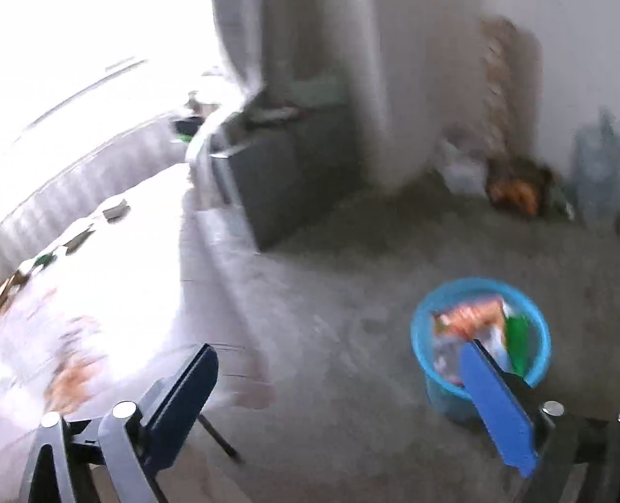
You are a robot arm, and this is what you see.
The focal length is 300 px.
So how far is the green wrapper at [519, 339] from the spot at pixel [326, 120]? Answer: 99.7 cm
How far do you reckon the blue plastic basket at [423, 333] is from the spot at pixel [426, 294]? Answer: 35.5 cm
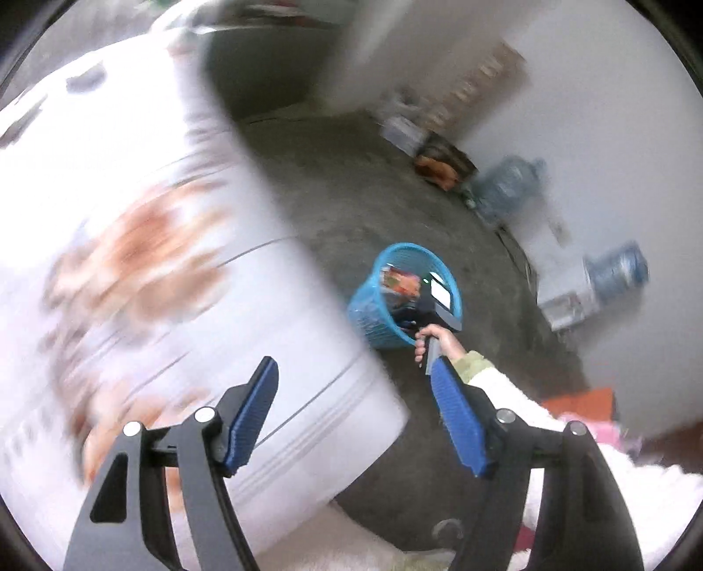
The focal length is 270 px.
So how far is the basket at [378, 316] from the spot at pixel [395, 380]? Answer: 27.6 cm
How far do you reckon the dark bag at [443, 162] is from the white appliance at [567, 303]? Answer: 104.2 cm
